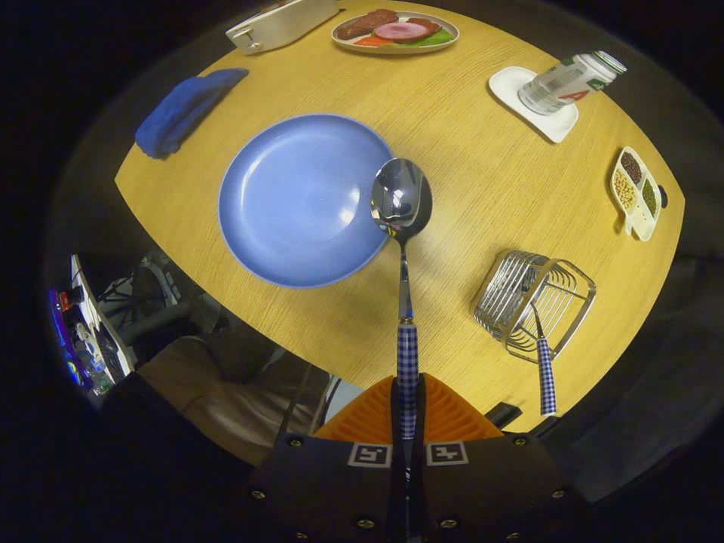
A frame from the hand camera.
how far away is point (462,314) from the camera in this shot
The depth is 27.8 cm.
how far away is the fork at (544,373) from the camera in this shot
The depth is 15.4 cm.
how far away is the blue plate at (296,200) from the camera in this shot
The depth is 26.0 cm.
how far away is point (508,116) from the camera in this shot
The depth is 21.7 cm.
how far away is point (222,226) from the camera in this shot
The depth is 24.6 cm.
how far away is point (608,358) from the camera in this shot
The depth is 26.7 cm.
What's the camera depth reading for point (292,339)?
Estimated at 30.0 cm.
